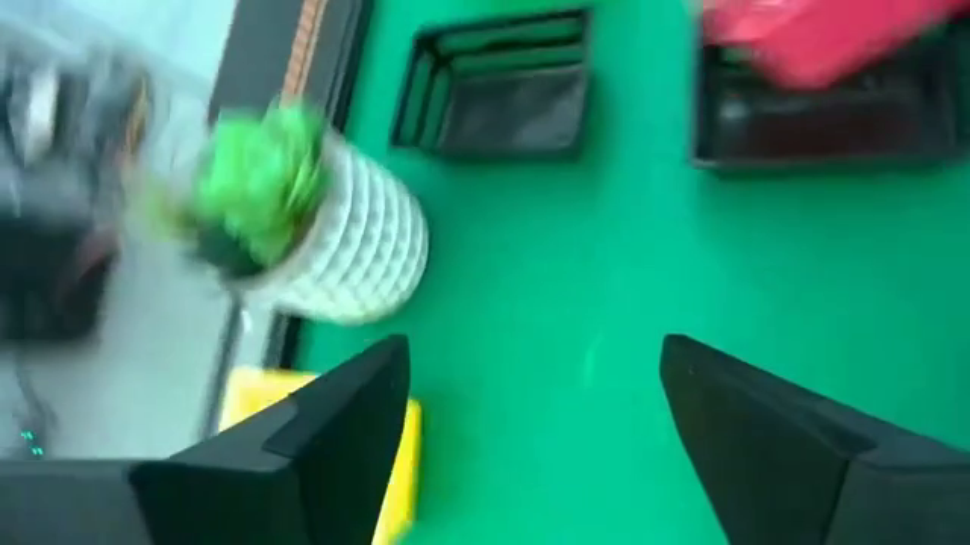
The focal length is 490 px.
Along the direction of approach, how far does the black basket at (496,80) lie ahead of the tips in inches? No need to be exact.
14
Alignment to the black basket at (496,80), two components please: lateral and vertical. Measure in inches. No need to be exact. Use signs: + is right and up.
0, 3
